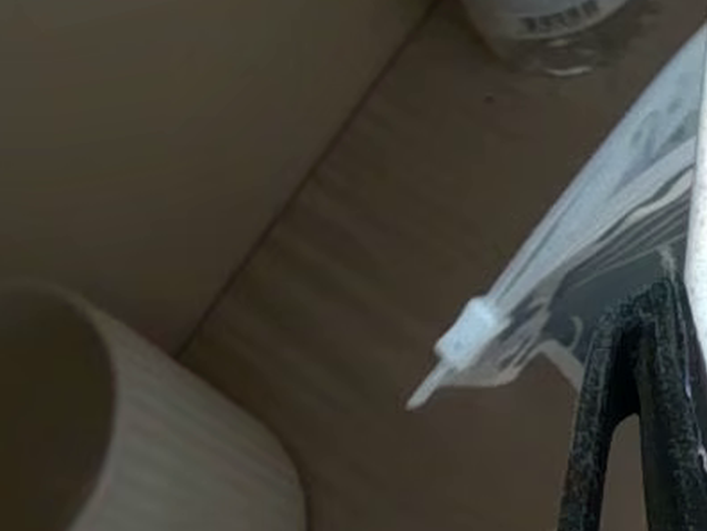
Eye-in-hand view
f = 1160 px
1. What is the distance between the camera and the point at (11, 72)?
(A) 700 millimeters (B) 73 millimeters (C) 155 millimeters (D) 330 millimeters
D
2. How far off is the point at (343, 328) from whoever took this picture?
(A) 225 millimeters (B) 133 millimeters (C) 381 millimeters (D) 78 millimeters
C
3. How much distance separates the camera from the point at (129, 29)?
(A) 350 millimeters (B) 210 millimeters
A
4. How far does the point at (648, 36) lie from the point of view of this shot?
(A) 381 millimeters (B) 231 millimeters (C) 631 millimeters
A
